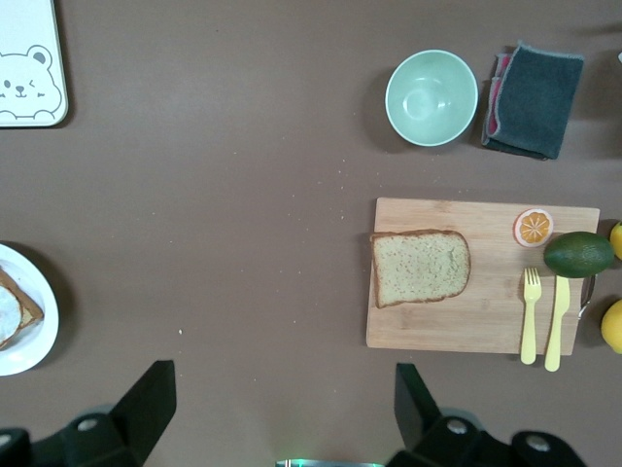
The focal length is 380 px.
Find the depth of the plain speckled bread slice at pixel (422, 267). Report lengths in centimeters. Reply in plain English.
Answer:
It's 55.2 cm away.
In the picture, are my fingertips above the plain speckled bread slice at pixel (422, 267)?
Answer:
No.
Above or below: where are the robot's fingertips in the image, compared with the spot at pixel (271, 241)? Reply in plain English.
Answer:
The robot's fingertips appear below the spot at pixel (271, 241) in the image.
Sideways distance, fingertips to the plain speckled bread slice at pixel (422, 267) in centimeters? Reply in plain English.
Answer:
Best guess: 17.4 cm to the right.
